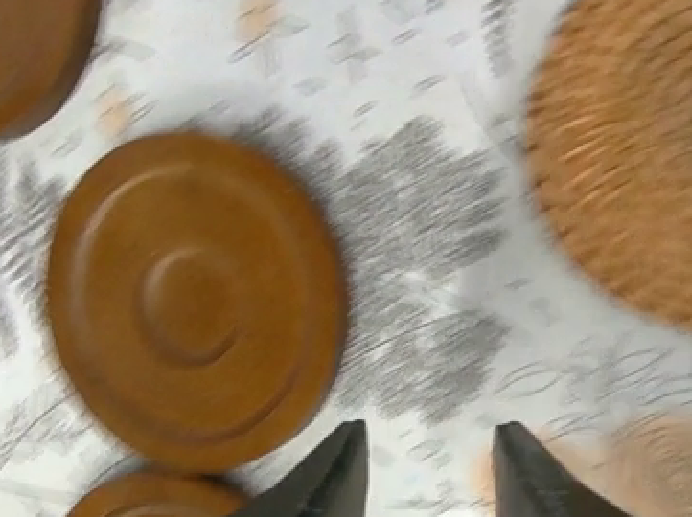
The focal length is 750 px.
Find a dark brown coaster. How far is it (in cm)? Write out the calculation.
Location: (200, 282)
Edge pixels: (121, 147), (272, 449)
Size in the image = √((272 - 121)² + (449 - 147)²) = 338 px
True size ≈ 10.8 cm
Distance from the camera = focal length × true size / size in the image = 750 × 10.8 / 338 = 24.0 cm
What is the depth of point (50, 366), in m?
0.271
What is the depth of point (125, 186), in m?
0.240
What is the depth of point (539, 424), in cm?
22.1
